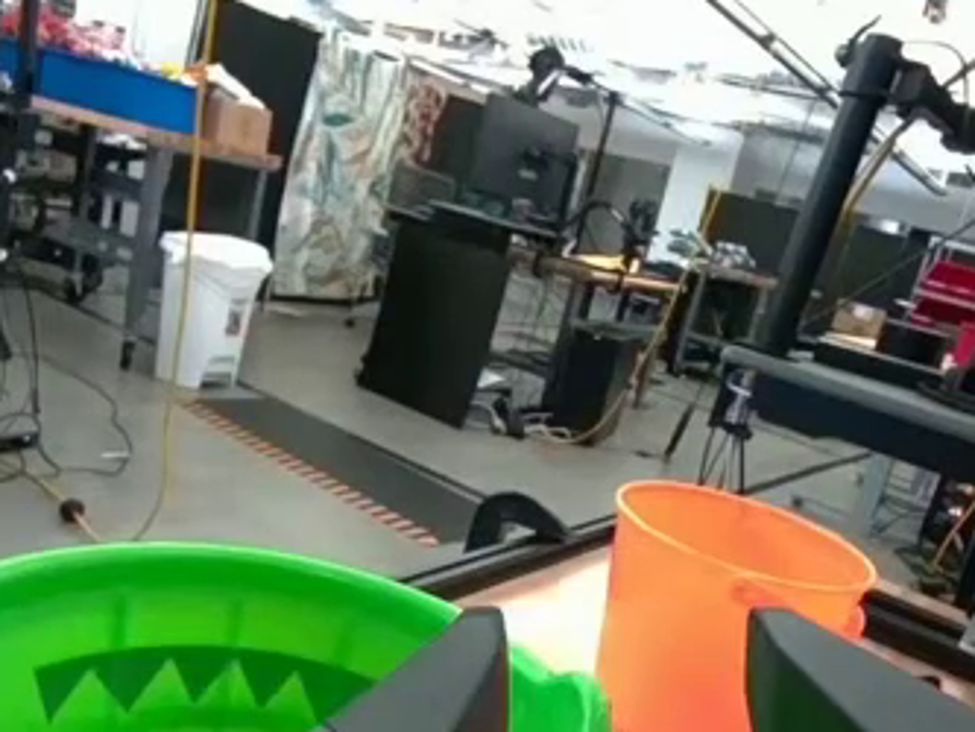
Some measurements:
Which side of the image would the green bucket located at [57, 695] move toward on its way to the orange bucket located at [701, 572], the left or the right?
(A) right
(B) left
A
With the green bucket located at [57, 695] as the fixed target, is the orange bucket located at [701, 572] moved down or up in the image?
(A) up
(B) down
B
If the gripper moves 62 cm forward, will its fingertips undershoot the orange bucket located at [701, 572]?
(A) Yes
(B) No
B
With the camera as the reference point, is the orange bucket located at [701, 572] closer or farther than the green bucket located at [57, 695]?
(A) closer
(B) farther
B
